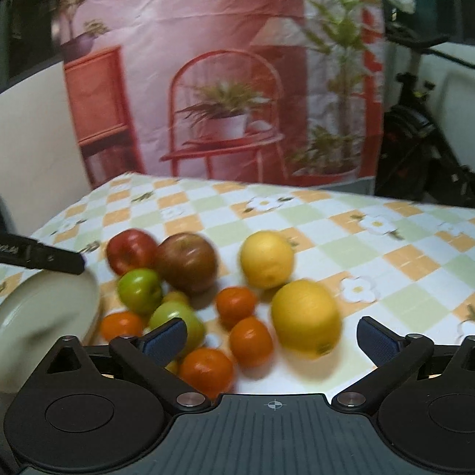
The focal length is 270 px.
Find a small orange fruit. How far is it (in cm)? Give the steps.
Location: (250, 338)
Opposite edges: (231, 352), (269, 333)
Size in the image = sqrt((269 - 231)^2 + (352 - 333)^2) = 42 px
Physical size: about 3.2 cm
Depth = focal length * physical size / size in the image = 270 * 3.2 / 42 = 20.6 cm
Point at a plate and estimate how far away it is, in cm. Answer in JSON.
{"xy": [51, 306], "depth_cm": 25.5}
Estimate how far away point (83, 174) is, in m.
0.969
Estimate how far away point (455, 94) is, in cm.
95.0
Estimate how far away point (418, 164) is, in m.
1.070
